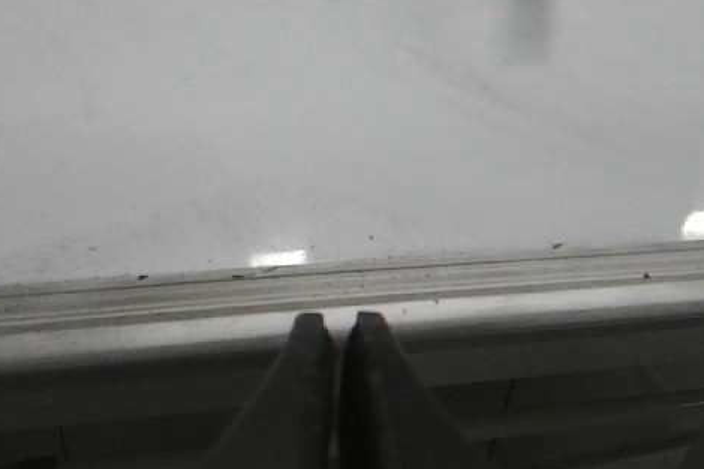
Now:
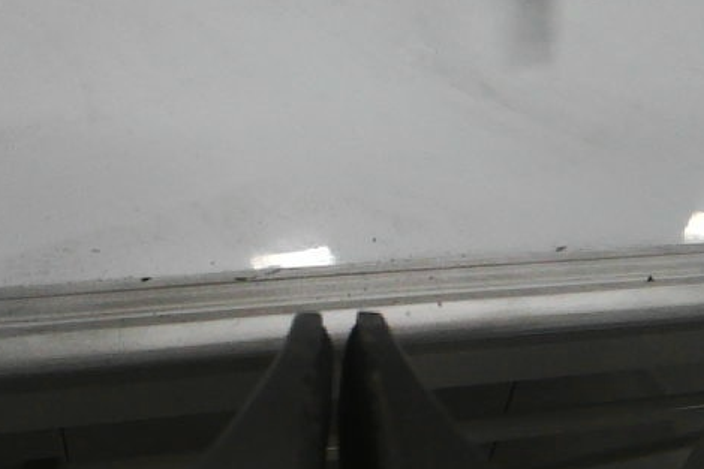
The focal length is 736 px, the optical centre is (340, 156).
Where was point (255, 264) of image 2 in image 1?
[252, 262]
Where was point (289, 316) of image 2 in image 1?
[288, 315]
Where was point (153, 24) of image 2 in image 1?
[151, 22]
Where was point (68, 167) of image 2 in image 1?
[66, 164]
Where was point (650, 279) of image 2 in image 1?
[647, 276]
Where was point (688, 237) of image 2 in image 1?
[685, 234]
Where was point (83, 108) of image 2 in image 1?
[81, 106]
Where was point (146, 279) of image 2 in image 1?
[143, 277]
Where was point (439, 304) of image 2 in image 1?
[436, 302]
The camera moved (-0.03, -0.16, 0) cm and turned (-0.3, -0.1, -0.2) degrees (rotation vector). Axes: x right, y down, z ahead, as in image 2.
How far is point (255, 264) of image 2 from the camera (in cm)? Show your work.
In image 1: (252, 262)
Lens distortion: small
Without the rotation = (252, 262) rotated by (0.3, 0.1, 0.2) degrees = (253, 258)
Disparity in y = 258 - 264 = -6 px, too small to triangulate
Depth ≈ 19.4 cm
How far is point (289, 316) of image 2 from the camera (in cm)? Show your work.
In image 1: (288, 315)
Lens distortion: small
Without the rotation = (288, 315) rotated by (0.3, 0.1, 0.2) degrees = (289, 311)
Disparity in y = 311 - 316 = -5 px, too small to triangulate
Depth ≈ 18.5 cm
